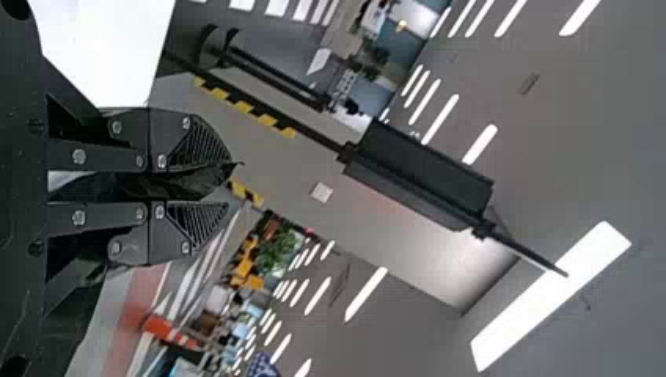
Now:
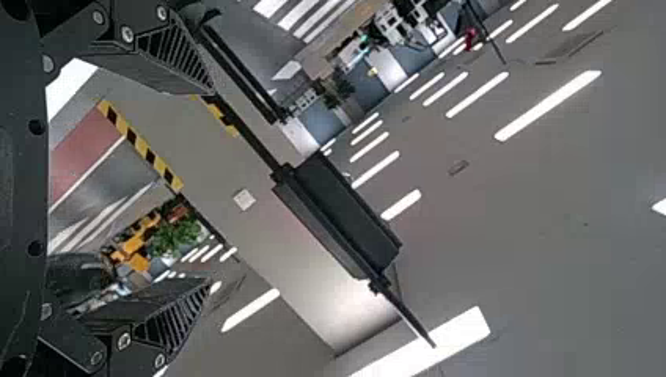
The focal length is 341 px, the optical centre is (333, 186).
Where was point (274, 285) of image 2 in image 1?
[378, 264]
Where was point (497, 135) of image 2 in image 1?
[562, 32]
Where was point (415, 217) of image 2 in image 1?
[498, 151]
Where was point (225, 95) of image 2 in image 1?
[272, 102]
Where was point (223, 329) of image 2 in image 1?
[346, 318]
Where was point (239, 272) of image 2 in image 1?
[343, 264]
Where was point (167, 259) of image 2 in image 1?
[277, 272]
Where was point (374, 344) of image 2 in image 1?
[499, 292]
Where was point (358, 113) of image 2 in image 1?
[402, 74]
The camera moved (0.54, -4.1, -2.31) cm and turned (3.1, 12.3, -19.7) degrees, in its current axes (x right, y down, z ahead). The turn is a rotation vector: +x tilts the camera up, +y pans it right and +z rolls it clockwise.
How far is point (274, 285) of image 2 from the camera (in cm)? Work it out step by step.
Match in image 1: (378, 264)
Lens distortion: small
Without the rotation = (378, 264) rotated by (-3.1, -12.3, 19.7) degrees = (273, 282)
Parallax in y = 282 - 285 = -3 px, too small to triangulate
Estimated depth ~ 255.3 cm
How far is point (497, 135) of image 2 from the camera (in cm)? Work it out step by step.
Match in image 1: (562, 32)
Lens distortion: small
Without the rotation = (562, 32) rotated by (-3.1, -12.3, 19.7) degrees = (495, 133)
Parallax in x = 495 - 497 = -2 px, too small to triangulate
Estimated depth ~ 409.7 cm
